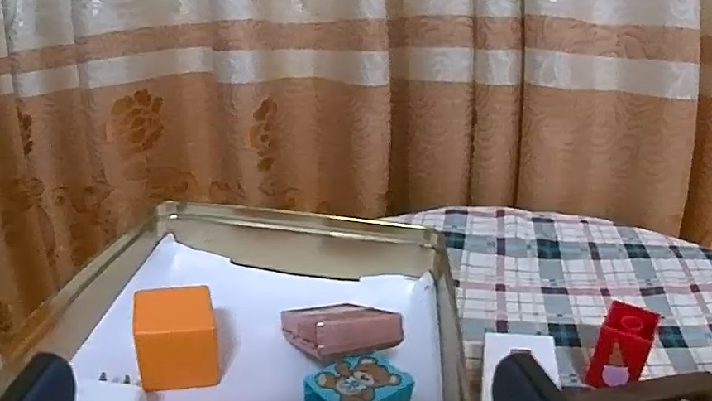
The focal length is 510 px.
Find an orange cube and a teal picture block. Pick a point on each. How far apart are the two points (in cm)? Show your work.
Orange cube: pixel (174, 328), depth ≈ 23.1 cm
Teal picture block: pixel (358, 399), depth ≈ 19.8 cm
Difference across the image ≈ 8.5 cm
Depth difference = 23.1 − 19.8 = 3.3 cm
Distance = √(difference across the image² + depth difference²) = √(8.5² + 3.3²) = 9.1 cm
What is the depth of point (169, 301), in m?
0.248
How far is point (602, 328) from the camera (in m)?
0.220
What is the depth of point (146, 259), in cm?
33.8
